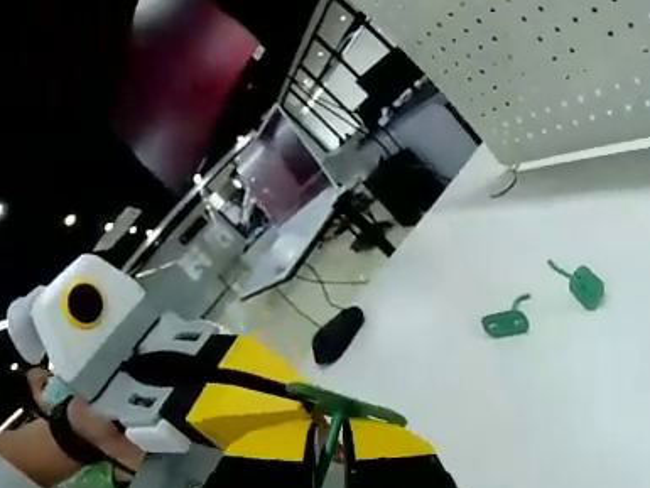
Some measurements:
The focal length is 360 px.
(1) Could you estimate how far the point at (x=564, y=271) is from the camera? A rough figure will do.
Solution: Roughly 0.3 metres
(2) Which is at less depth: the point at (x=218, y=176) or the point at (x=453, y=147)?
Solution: The point at (x=453, y=147)
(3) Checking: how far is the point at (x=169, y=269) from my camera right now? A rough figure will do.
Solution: Roughly 5.7 metres
